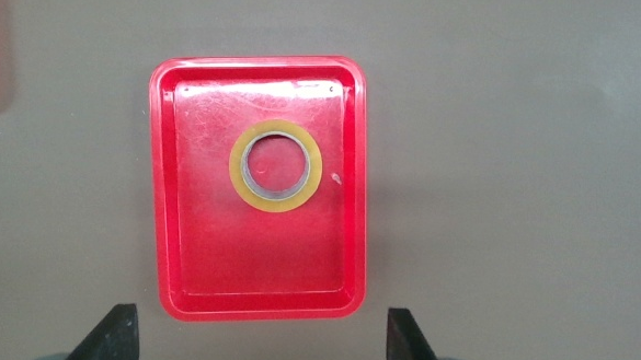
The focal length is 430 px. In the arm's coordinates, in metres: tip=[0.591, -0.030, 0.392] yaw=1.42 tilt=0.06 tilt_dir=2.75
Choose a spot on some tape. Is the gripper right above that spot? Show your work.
Tape: at (267, 200)
Going straight down, the gripper lands at: (279, 193)
Gap right in the picture ≈ -0.013 m
Gap up in the picture ≈ -0.005 m
Picture right, in the arm's axes = (cos(yaw), sin(yaw)) = (cos(1.42), sin(1.42)) = (0.150, 0.989)
Picture up, in the arm's axes = (-sin(yaw), cos(yaw)) = (-0.989, 0.150)
Move = gap right · picture right + gap up · picture up = -0.013 · (0.150, 0.989) + (-0.005) · (-0.989, 0.150) = (0.003, -0.014) m
Goal = tip + move = (0.591, -0.030) + (0.003, -0.014) = (0.594, -0.044) m
Distance to move = √(0.003² + (-0.014)²) = 0.014 m
Lined up (within 0.02 m)? 0.014 < 0.02, so yes
